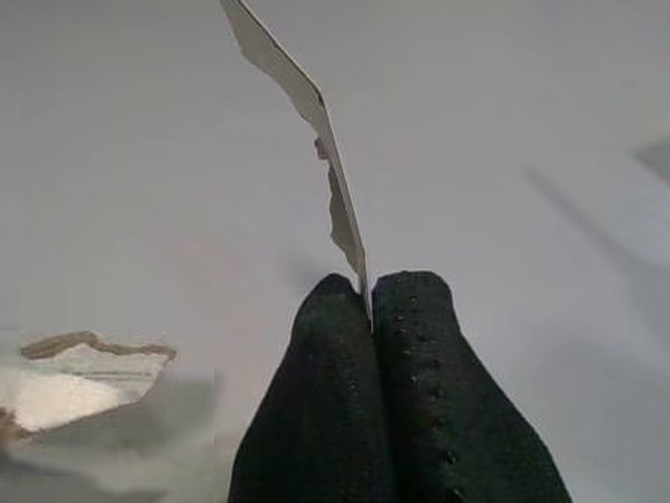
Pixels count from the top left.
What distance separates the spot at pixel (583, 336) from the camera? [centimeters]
23 cm.
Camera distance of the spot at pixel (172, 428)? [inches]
7 in.
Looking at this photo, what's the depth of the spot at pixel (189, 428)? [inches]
8 in.
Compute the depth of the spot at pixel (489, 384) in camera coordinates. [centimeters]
7 cm.
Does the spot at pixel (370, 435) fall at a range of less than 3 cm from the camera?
No.
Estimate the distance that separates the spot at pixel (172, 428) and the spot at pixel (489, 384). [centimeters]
14 cm.
